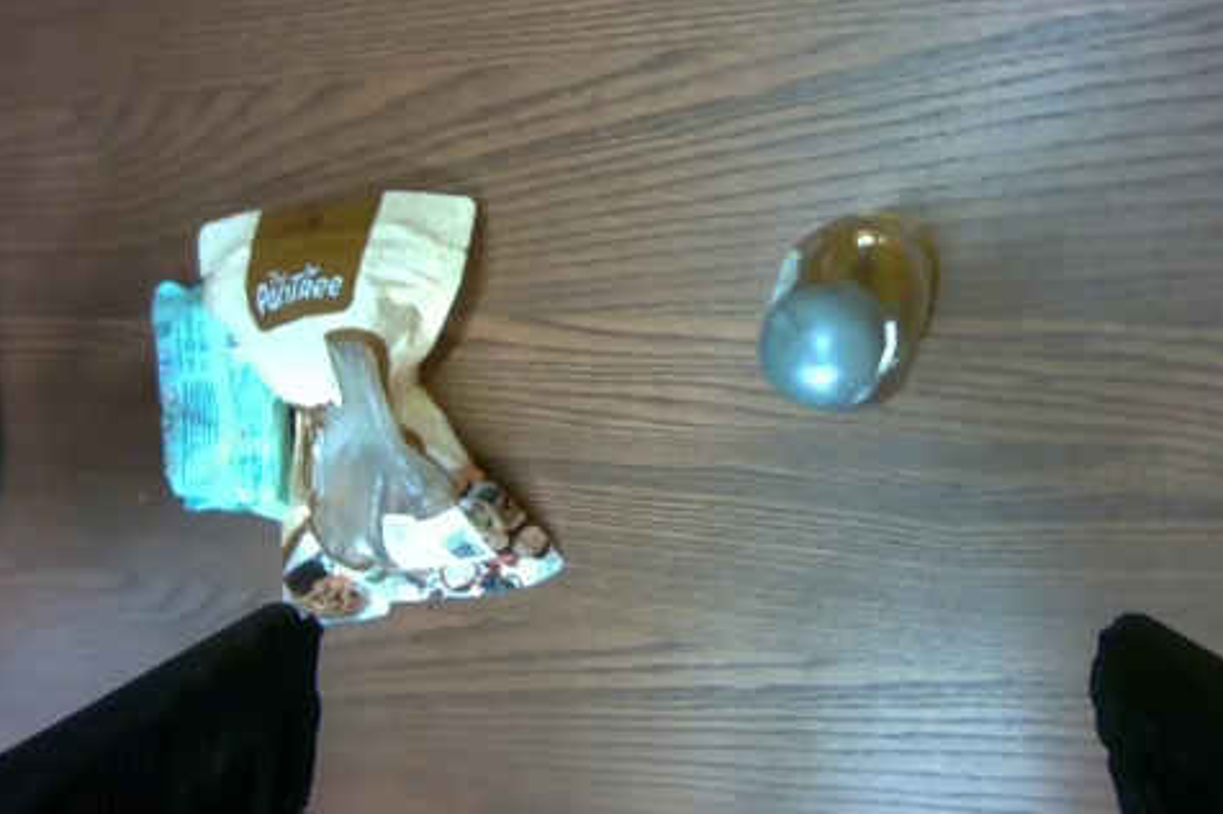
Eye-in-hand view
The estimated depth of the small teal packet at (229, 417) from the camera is 17.2 in.
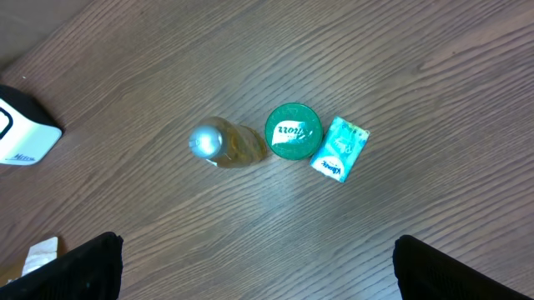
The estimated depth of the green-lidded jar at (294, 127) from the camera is 11.7 in.
